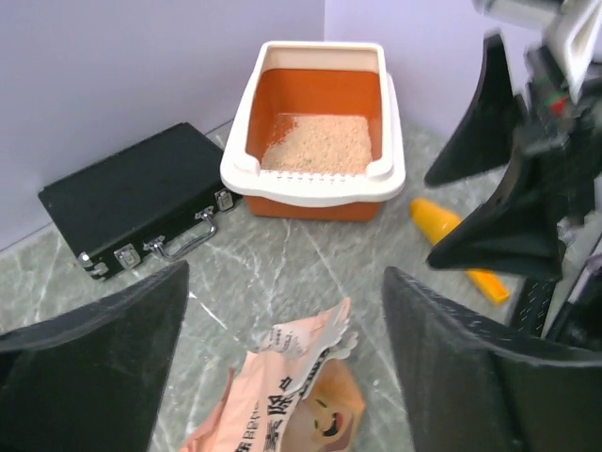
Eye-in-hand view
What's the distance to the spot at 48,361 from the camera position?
67 mm.
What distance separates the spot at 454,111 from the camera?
783 mm.
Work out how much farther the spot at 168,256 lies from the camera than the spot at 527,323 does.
108 mm.
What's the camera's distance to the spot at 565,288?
538 mm.
